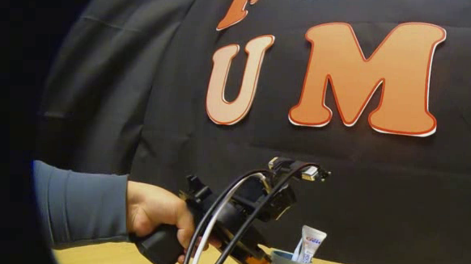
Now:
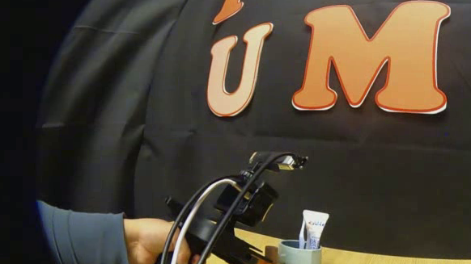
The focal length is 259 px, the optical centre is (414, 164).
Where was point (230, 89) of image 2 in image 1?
[229, 98]
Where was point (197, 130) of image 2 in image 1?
[194, 135]
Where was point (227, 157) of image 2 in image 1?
[223, 164]
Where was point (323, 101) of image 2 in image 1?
[318, 118]
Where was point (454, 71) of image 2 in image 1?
[445, 95]
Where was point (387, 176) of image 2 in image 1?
[375, 193]
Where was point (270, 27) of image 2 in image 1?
[272, 39]
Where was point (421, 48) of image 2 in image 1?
[415, 71]
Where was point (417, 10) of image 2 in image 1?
[414, 32]
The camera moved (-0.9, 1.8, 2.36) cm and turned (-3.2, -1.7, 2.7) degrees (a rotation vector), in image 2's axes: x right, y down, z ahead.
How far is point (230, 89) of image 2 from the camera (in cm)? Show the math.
In image 1: (229, 98)
Lens distortion: too large to triangulate
Estimated depth: about 59.3 cm
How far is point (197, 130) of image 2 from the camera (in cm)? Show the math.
In image 1: (194, 135)
Lens distortion: too large to triangulate
Estimated depth: about 63.0 cm
